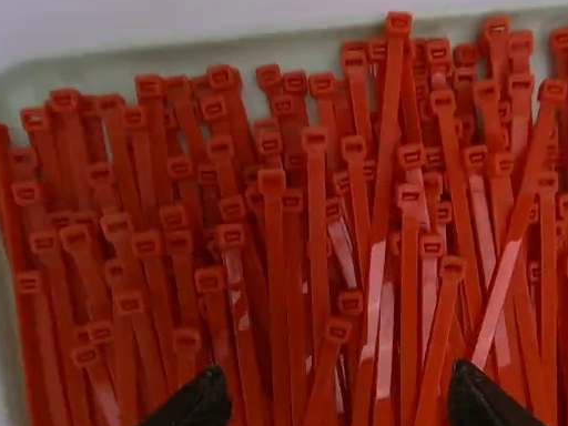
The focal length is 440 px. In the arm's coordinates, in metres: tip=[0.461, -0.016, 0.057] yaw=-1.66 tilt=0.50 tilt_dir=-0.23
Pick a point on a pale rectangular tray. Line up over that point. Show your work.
Pale rectangular tray: at (140, 58)
Going straight down, the gripper lands at: (326, 332)
Offset right in the picture ≈ -0.068 m
Offset up in the picture ≈ 0.099 m
Picture right, in the arm's axes = (cos(yaw), sin(yaw)) = (cos(-1.66), sin(-1.66)) = (-0.089, -0.996)
Picture up, in the arm's axes = (-sin(yaw), cos(yaw)) = (0.996, -0.089)
Move = offset right × picture right + offset up × picture up = -0.068 × (-0.089, -0.996) + 0.099 × (0.996, -0.089) = (0.105, 0.059) m
Goal = tip + move = (0.461, -0.016) + (0.105, 0.059) = (0.566, 0.043) m
Length of the move = √(0.105² + 0.059²) = 0.120 m
Already lined up (within 0.02 m)? 0.120 ≥ 0.02, so no
